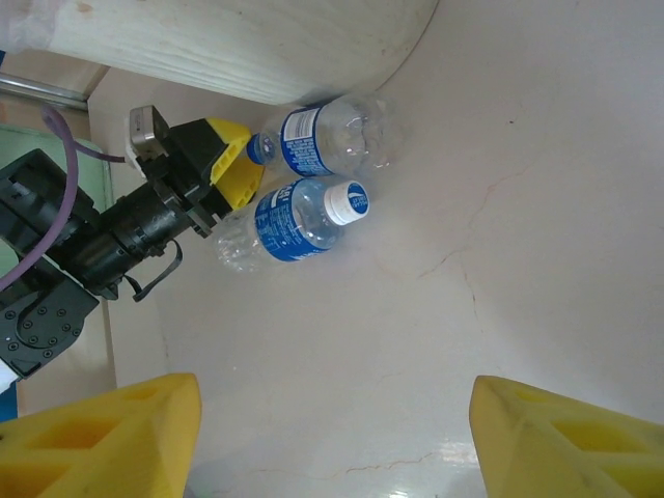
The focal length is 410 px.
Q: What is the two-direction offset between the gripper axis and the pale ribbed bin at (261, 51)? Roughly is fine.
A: Left 5 cm, up 7 cm.
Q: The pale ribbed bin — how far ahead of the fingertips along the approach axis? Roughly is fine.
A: 21 cm.
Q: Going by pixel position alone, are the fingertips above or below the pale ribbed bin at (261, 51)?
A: Below.
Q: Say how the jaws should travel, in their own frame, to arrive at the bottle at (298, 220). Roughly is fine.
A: Left 3 cm, down 5 cm, forward 22 cm.
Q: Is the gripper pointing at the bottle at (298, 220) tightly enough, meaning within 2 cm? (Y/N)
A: N.
